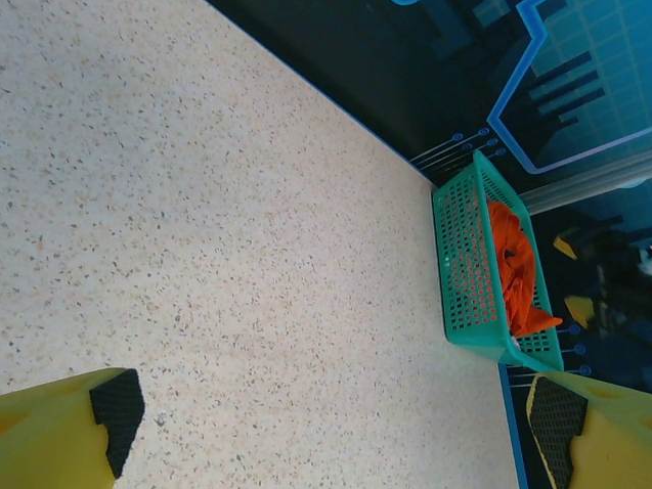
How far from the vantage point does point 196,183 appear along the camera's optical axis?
13.90 inches

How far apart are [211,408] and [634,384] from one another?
695 millimetres

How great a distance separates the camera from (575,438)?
0.251 feet

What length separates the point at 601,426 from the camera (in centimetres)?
6.9

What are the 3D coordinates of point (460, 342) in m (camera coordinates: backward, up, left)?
(-0.604, -0.149, -0.204)

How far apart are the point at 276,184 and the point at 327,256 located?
0.099m

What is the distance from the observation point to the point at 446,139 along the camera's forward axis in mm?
686

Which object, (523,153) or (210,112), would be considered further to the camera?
(523,153)

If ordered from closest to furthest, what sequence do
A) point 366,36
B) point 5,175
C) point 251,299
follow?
point 5,175 < point 251,299 < point 366,36

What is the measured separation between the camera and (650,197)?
2.333 ft

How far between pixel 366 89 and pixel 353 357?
1.245ft

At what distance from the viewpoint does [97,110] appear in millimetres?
304

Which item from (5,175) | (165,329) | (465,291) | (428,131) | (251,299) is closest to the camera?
(5,175)

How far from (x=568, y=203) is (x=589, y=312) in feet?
1.049

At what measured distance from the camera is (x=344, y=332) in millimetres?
443

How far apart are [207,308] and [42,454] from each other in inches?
10.49

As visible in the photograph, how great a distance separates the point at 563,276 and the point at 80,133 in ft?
2.683

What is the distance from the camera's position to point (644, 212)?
0.711m

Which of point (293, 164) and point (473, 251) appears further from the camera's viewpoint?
point (473, 251)

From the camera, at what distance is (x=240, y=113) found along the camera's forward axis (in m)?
0.421

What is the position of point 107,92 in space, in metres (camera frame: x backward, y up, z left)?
(-0.315, 0.121, 0.174)

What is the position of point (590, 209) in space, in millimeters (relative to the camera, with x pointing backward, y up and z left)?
(-773, 69, -518)
